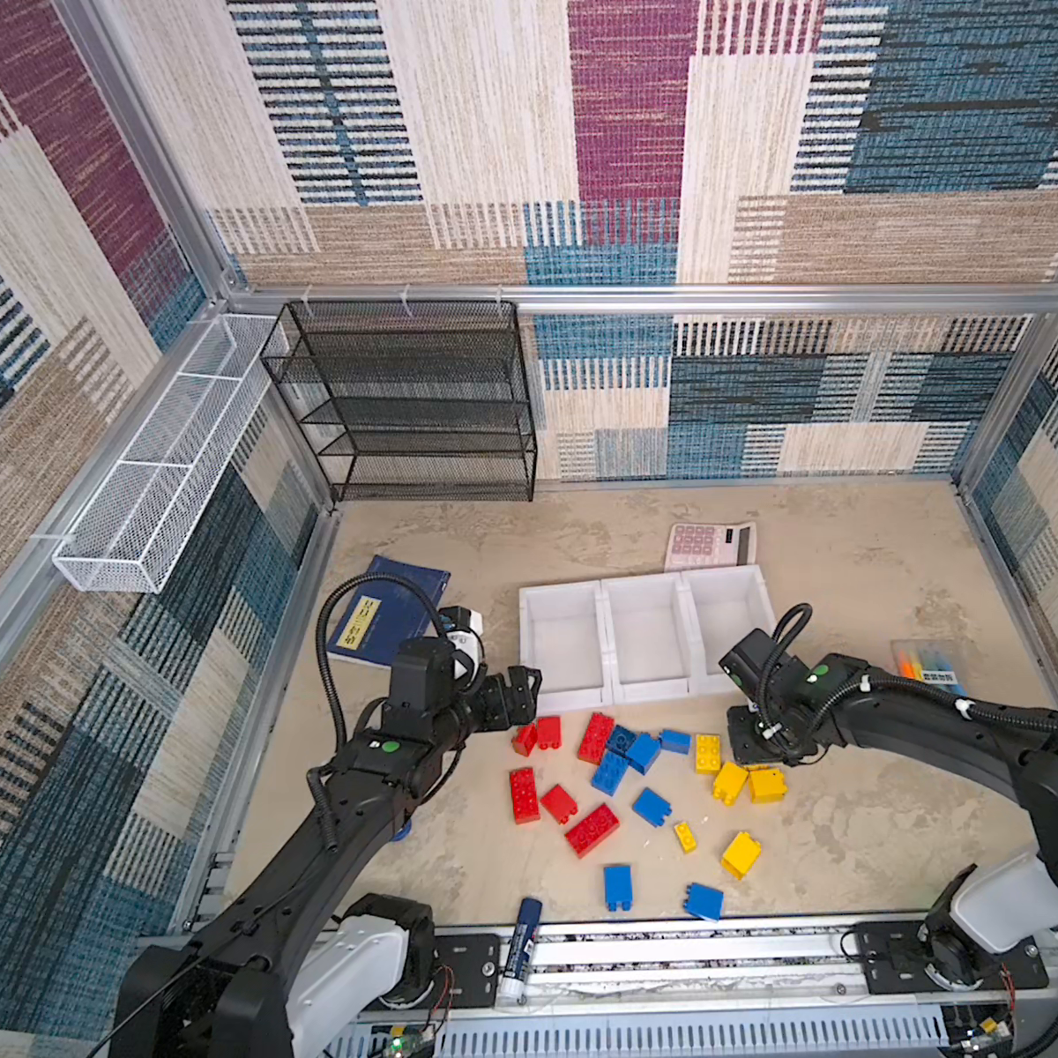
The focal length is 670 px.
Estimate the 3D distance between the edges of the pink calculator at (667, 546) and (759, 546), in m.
0.151
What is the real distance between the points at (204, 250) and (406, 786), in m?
0.760
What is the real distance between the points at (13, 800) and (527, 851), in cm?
51.7
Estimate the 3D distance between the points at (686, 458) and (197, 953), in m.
0.991
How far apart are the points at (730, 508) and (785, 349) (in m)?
0.284
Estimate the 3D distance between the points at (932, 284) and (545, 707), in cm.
82.4
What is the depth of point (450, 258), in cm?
92.6
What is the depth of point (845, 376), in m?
1.107
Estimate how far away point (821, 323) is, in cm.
103.0
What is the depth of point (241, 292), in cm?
93.2
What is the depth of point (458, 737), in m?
0.709
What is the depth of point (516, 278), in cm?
95.3
